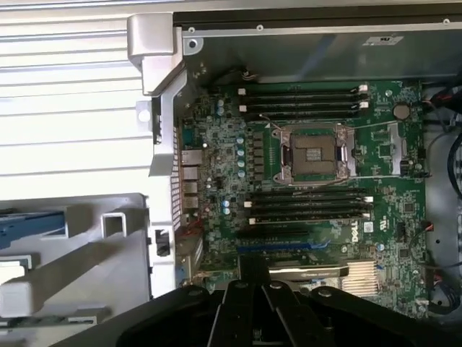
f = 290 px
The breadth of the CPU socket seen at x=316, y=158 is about 0.085 metres.
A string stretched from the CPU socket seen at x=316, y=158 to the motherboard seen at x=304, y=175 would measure 0.026 metres.
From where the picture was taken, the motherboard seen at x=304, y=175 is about 0.359 metres away.
